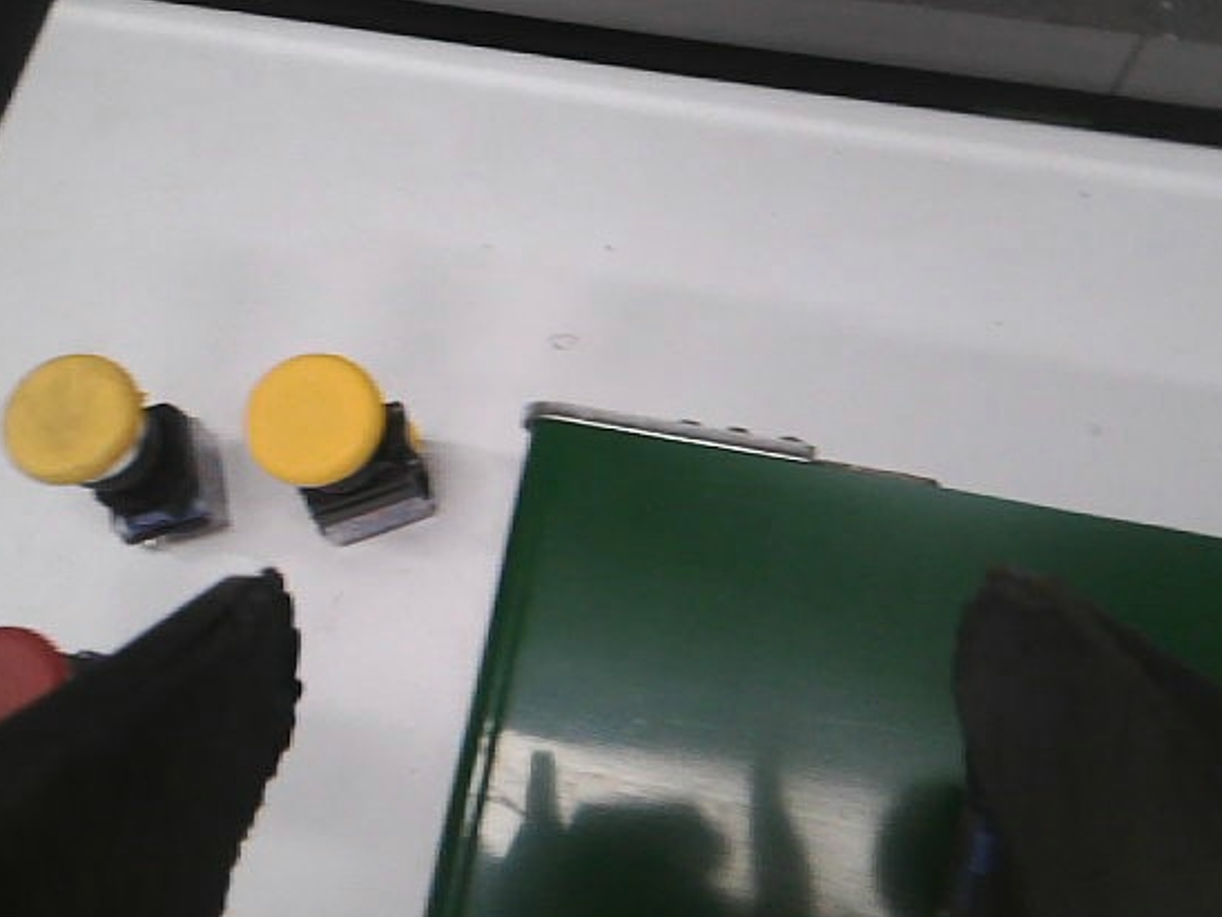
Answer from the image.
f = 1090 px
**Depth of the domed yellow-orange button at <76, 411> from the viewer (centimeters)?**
around 29.8cm

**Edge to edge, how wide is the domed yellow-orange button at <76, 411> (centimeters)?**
around 3.7cm

